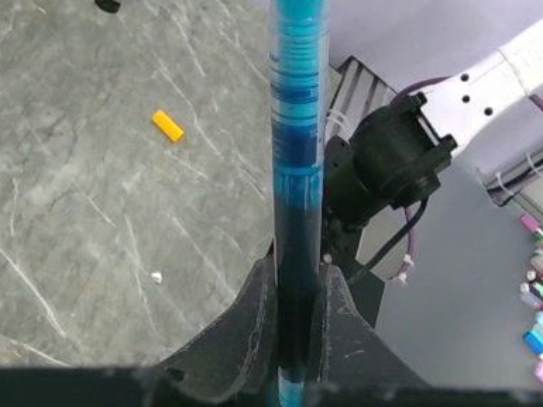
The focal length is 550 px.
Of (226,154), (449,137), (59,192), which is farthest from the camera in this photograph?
(226,154)

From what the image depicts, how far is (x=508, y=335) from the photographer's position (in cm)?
64.2

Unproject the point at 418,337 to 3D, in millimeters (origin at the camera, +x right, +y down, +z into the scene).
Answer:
(150, 137, 550)

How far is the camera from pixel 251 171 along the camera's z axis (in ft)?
1.797

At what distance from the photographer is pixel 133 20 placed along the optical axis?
0.567 meters

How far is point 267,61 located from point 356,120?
137 mm

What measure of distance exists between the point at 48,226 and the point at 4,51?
0.159 meters

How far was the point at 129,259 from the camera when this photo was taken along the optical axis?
1.387 feet

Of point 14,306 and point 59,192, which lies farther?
point 59,192

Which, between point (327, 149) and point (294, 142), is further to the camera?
point (327, 149)

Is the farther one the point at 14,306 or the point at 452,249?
the point at 452,249

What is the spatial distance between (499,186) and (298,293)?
2.521 feet

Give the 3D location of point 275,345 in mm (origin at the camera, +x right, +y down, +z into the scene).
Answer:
(1, 23, 89)

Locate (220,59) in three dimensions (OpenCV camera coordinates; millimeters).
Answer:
(-54, -157, 613)

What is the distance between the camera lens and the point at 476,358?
1.917 feet

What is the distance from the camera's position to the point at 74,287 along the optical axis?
388 mm

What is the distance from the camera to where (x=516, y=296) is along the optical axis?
27.52 inches

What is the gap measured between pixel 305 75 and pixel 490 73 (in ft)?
1.327

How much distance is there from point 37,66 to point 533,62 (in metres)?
0.406

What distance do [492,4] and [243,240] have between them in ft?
1.493

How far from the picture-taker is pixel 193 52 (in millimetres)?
592

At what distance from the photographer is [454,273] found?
25.42 inches

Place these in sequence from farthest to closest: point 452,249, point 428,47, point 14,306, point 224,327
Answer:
point 428,47
point 452,249
point 14,306
point 224,327
